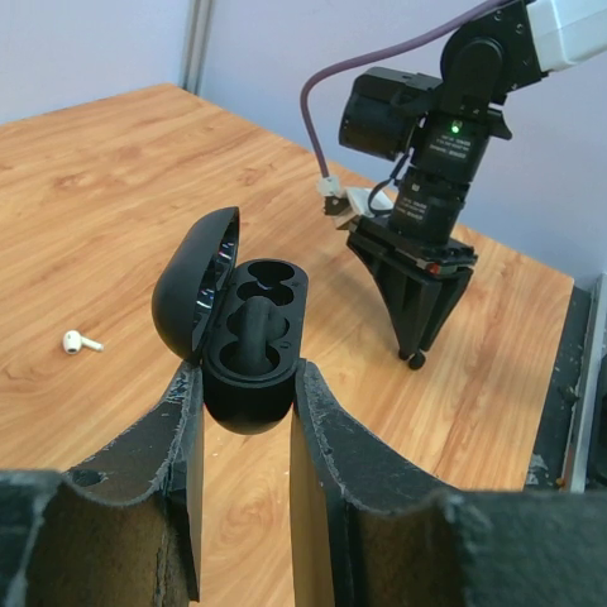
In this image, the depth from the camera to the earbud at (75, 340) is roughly 43.7 centimeters.
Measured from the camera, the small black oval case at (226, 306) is 14.1 centimeters away.
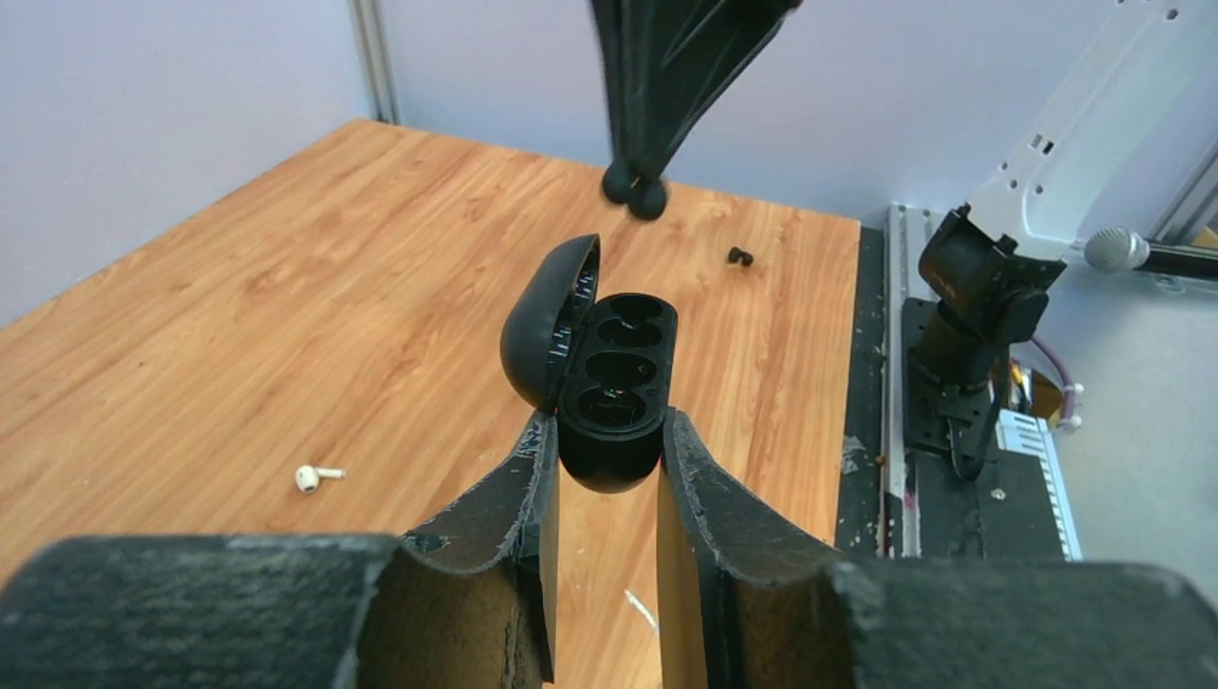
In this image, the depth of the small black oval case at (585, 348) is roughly 14.2 centimeters.
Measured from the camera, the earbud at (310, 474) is 42.9 centimeters away.
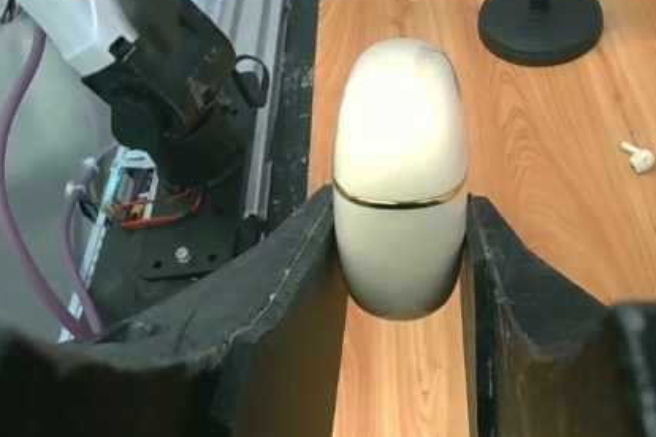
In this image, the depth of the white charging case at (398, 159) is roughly 10.1 centimeters.
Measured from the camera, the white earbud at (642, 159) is 48.9 centimeters away.
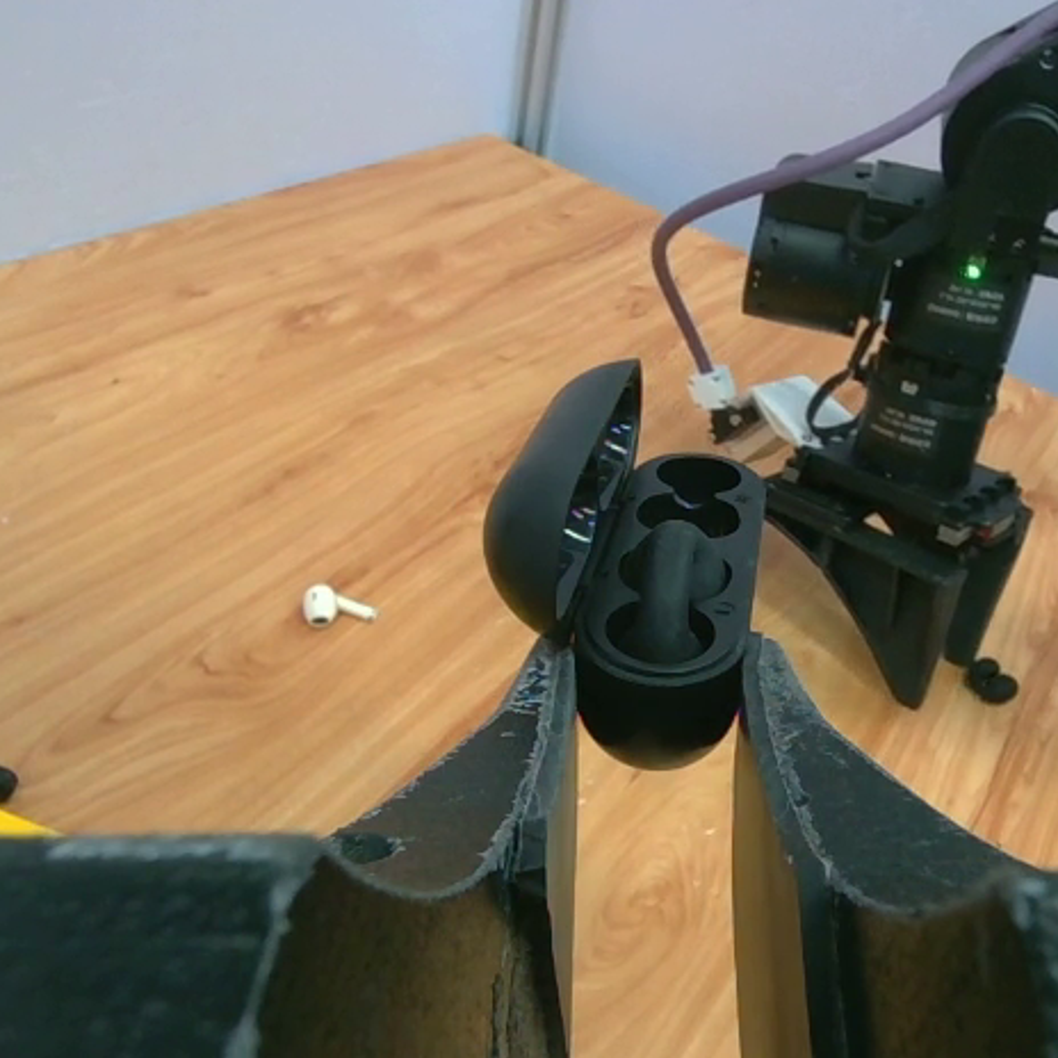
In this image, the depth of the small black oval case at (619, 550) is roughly 13.9 centimeters.
